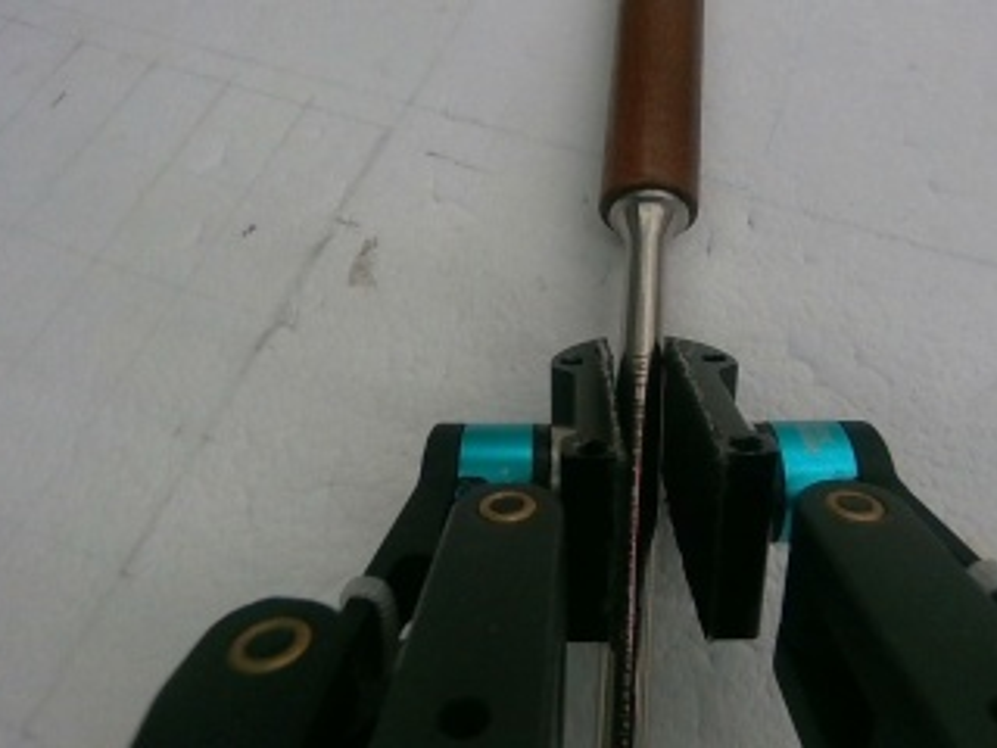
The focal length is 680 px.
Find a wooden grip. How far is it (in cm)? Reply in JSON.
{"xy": [652, 151], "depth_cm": 10.5}
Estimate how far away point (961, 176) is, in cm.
13.6
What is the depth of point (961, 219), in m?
0.132
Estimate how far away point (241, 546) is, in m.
0.109
